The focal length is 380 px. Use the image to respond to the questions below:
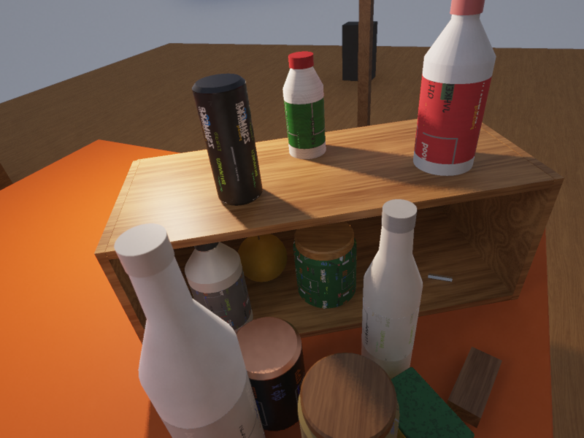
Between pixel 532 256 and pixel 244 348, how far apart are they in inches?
14.97

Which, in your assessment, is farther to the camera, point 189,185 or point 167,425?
point 189,185

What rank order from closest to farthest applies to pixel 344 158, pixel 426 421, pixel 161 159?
1. pixel 426 421
2. pixel 344 158
3. pixel 161 159

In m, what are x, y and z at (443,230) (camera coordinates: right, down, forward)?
(0.260, 0.019, 0.653)

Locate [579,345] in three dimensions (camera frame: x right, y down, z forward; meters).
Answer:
(0.905, 0.399, 1.198)

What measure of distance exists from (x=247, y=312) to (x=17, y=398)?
0.306m

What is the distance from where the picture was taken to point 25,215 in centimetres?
83.6

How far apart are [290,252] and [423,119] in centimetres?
31.2

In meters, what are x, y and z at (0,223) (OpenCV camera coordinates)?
(-0.630, 0.009, 0.821)

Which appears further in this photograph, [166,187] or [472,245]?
[472,245]

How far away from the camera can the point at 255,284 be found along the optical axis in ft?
1.934

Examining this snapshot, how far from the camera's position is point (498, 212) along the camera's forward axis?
53.1cm

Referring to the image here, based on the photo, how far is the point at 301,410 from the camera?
12.55 inches

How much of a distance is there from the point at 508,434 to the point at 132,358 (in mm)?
457

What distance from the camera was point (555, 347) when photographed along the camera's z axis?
120.1 centimetres

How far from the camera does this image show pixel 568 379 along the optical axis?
3.653 feet

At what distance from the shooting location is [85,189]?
0.909 m

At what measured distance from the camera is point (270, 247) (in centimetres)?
55.7

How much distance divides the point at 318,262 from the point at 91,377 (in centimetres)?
33.2

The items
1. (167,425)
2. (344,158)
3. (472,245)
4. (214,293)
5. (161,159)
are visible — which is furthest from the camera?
(472,245)

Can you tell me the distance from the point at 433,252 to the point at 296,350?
33.5 cm

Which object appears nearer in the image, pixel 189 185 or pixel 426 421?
pixel 426 421

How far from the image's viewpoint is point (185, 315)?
25.1cm
